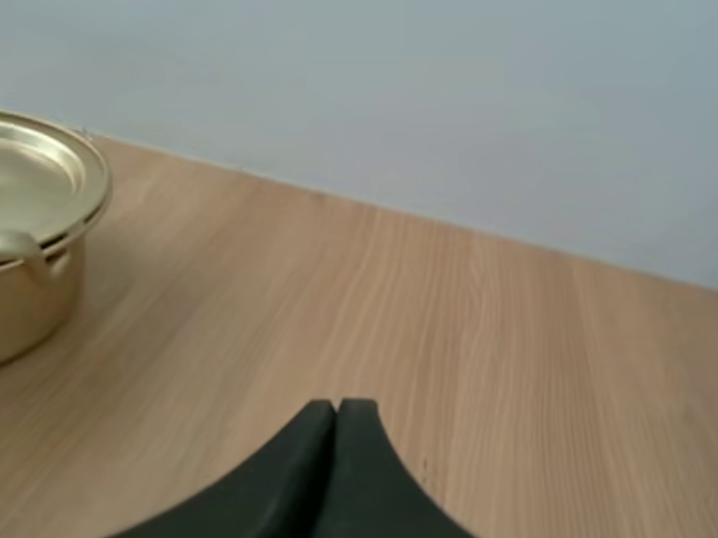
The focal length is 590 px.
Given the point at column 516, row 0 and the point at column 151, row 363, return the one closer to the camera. the point at column 151, row 363
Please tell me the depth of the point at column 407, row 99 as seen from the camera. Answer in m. ~0.449 meters
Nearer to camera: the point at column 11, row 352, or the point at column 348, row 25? the point at column 11, row 352
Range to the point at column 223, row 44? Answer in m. ~0.457 meters
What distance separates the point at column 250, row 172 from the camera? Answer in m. ~0.507 meters
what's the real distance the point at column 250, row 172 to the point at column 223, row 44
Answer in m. ~0.104 meters
